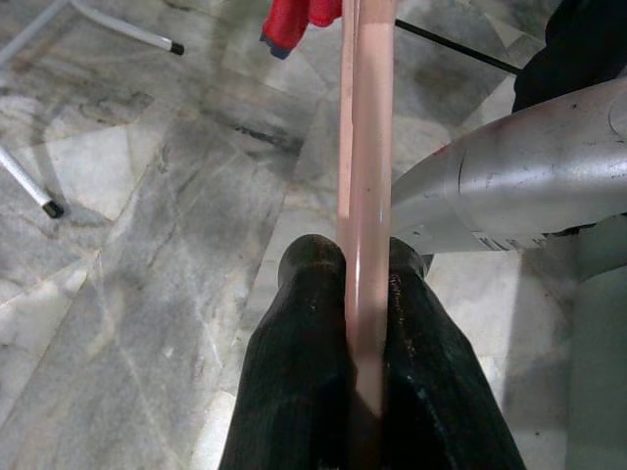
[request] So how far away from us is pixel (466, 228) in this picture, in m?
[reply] 0.313 m
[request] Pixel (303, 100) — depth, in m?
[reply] 0.997 m
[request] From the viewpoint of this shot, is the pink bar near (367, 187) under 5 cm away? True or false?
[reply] false
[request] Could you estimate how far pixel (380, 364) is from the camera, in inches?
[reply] 2.4 in
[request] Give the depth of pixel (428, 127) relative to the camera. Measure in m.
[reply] 1.029 m
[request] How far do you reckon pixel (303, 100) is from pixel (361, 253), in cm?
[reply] 99.1 cm
